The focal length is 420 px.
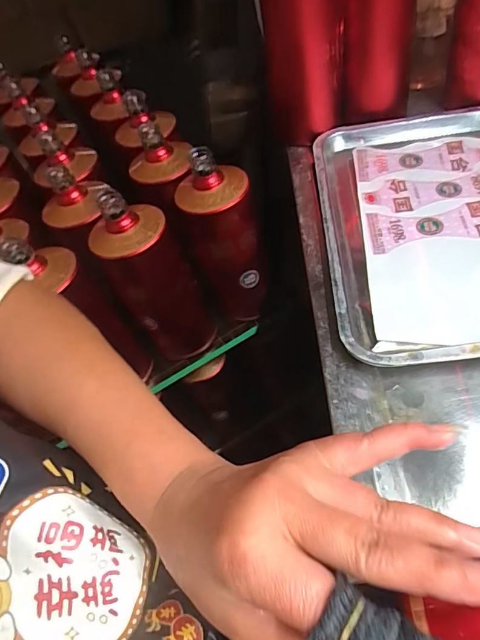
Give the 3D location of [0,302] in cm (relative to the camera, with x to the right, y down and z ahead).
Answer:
(-15.3, -0.8, 31.0)

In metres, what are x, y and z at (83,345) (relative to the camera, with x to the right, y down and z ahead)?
(-0.098, 0.020, 0.294)

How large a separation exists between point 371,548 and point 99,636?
0.473 ft

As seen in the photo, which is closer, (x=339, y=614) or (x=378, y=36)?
(x=339, y=614)

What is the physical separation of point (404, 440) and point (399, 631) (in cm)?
7.7

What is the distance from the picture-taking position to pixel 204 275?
21.49 inches

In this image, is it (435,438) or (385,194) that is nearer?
(435,438)

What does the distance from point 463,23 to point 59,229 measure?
49.2 centimetres

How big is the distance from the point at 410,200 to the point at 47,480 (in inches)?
16.27

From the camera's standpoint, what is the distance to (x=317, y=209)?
45.3cm

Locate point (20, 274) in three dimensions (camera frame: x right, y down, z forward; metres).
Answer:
(-0.147, -0.027, 0.326)

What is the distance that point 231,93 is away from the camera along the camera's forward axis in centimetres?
94.5

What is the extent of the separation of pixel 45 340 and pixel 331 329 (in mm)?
209

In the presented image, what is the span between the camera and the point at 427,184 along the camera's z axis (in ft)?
1.512

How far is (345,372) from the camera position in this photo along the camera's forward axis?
330 millimetres

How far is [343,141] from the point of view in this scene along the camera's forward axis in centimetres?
52.6

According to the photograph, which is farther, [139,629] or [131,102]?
[131,102]

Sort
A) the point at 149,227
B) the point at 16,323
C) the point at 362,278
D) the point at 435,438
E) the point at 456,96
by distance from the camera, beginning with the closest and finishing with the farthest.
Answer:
the point at 435,438 → the point at 16,323 → the point at 362,278 → the point at 149,227 → the point at 456,96

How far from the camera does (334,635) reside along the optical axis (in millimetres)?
132

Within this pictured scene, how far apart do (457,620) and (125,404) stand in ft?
0.654

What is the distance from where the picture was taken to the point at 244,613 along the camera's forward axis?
6.34 inches

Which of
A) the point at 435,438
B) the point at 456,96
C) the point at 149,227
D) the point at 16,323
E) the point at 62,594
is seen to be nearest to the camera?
the point at 435,438

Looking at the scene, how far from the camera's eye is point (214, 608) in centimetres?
16.7
